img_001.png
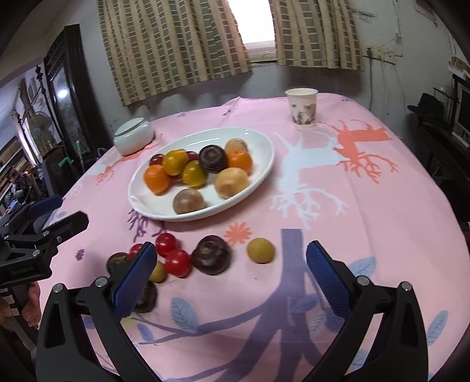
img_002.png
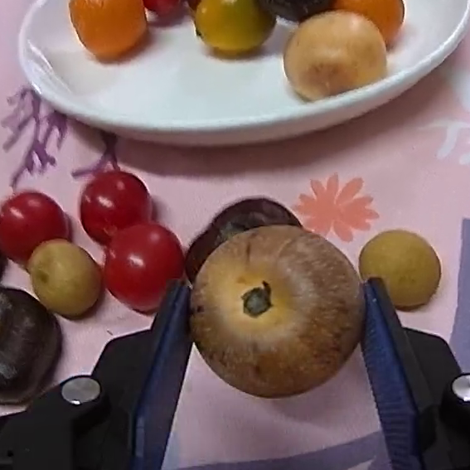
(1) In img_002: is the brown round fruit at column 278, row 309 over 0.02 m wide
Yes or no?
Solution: yes
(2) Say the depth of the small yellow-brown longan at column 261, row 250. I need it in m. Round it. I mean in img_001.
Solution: 0.16
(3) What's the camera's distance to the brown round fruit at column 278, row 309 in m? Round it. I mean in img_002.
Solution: 0.10
